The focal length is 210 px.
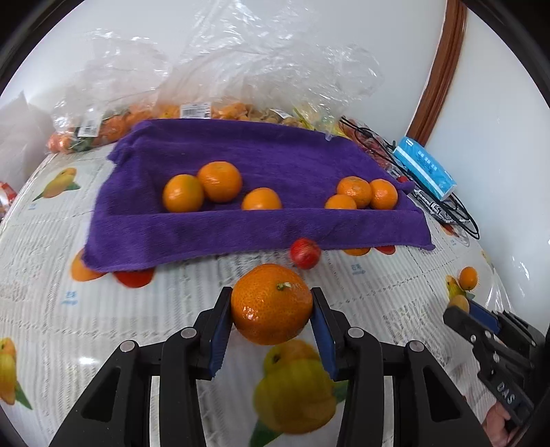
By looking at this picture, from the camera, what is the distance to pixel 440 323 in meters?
0.154

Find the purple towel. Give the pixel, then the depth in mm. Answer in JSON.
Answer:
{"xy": [241, 227], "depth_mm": 144}

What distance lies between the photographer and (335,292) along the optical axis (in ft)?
0.524

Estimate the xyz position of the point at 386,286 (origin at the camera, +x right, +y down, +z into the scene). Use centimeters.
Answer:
(10.9, 4.5, 17.5)

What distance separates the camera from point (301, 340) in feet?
0.420

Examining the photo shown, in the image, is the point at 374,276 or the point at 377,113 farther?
the point at 377,113

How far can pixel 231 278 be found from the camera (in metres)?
0.149

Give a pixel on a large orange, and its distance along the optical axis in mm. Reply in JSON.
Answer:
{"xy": [272, 304], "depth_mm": 89}

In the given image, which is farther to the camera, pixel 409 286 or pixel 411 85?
pixel 411 85

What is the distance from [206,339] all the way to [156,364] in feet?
0.077

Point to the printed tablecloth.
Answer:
[52,309]

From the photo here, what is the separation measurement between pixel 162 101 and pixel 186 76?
0.067 meters

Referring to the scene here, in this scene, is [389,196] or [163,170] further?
[389,196]

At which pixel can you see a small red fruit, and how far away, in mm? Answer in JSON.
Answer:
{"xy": [305, 253], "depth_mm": 155}

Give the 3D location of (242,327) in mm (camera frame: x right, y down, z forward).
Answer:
(-14, 42, 93)

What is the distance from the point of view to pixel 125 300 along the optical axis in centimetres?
11.5

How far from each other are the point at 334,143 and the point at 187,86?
26.4 centimetres

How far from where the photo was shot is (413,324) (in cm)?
14.9

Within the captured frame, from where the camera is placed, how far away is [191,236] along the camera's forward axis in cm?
13.2

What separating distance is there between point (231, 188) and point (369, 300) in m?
0.153

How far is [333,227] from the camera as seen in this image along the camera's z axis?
173 mm
